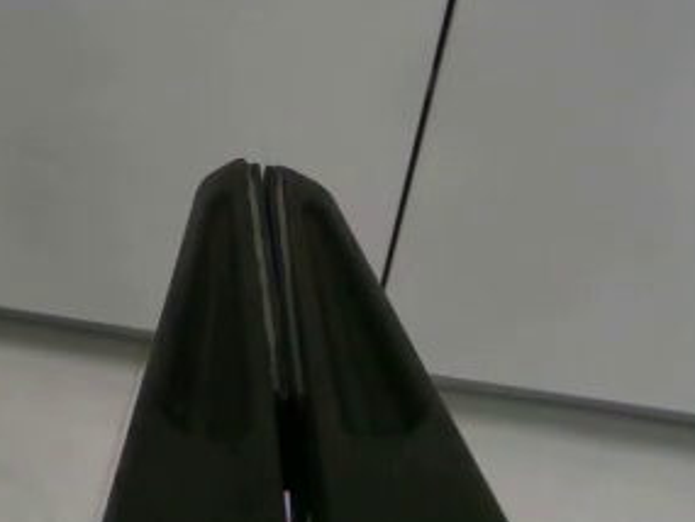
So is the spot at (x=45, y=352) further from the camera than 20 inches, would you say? Yes.
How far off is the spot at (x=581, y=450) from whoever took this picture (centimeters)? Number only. 81.0
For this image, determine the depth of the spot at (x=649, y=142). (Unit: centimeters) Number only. 49.4
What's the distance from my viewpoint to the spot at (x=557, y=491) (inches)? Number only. 30.7
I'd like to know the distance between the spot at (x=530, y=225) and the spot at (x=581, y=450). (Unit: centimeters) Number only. 33.6
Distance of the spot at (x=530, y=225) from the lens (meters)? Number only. 0.560
